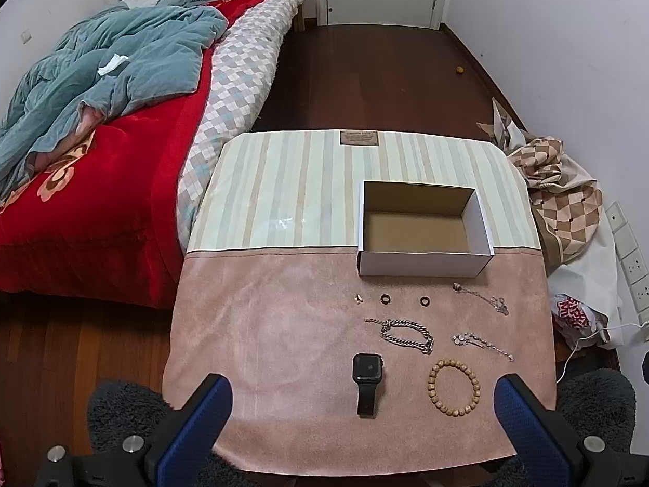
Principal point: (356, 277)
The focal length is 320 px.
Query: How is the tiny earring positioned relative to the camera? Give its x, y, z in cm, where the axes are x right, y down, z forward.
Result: -0.4, 2.0, 44.7
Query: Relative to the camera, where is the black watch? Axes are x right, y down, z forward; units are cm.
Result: 0.8, 11.1, 35.5
